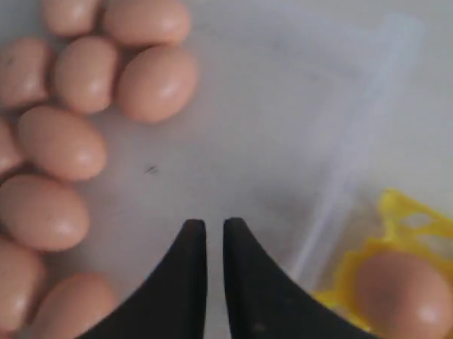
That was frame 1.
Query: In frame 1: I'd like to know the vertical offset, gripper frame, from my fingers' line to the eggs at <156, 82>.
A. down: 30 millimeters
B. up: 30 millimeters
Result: B
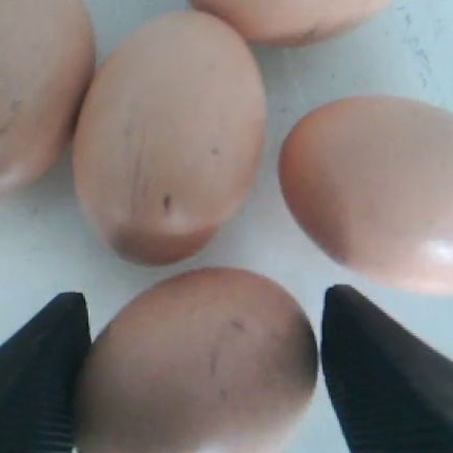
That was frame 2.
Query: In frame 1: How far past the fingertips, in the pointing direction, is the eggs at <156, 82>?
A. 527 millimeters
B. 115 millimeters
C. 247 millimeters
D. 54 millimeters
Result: B
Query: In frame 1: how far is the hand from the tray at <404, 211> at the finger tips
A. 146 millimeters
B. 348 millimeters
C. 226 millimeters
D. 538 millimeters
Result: A
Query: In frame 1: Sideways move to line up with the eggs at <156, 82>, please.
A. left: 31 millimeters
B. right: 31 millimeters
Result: A
